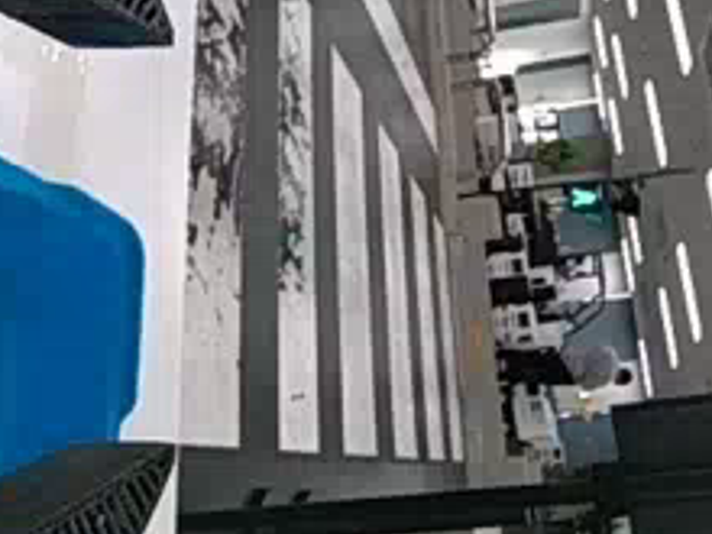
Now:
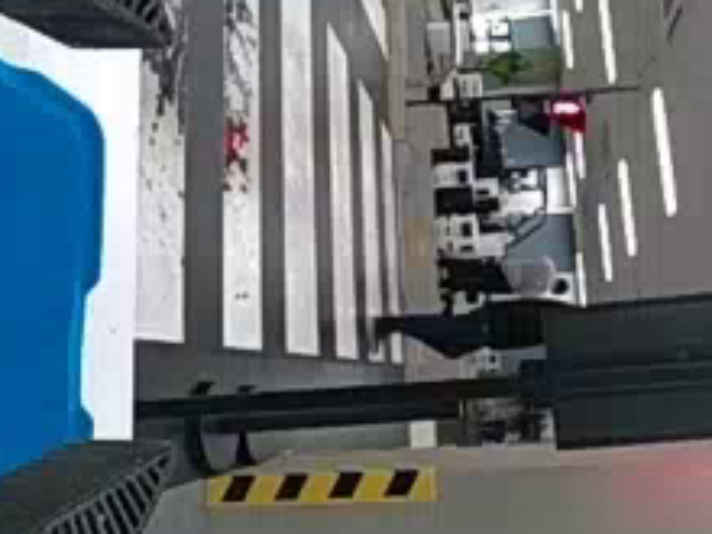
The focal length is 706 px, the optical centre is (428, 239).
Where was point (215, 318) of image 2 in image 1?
[271, 421]
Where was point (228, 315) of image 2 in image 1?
[284, 418]
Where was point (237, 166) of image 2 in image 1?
[292, 265]
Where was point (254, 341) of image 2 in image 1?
[310, 444]
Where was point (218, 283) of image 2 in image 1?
[274, 384]
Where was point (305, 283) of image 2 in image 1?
[362, 380]
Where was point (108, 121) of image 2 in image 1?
[155, 231]
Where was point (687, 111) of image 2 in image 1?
out of view
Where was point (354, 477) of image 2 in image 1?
out of view
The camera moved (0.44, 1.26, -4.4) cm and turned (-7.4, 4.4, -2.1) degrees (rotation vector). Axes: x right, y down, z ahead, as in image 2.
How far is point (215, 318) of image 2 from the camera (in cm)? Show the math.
In image 1: (271, 421)
Lens distortion: small
Corrected for the turn = (271, 421) rotated by (7.4, -4.4, 2.1) degrees = (213, 322)
Parallax in y = 322 - 318 = 4 px, too small to triangulate
Depth ≈ 259.2 cm
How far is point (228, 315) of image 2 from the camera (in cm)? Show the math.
In image 1: (284, 418)
Lens distortion: small
Corrected for the turn = (284, 418) rotated by (7.4, -4.4, 2.1) degrees = (226, 320)
Parallax in y = 320 - 315 = 5 px, too small to triangulate
Depth ≈ 270.4 cm
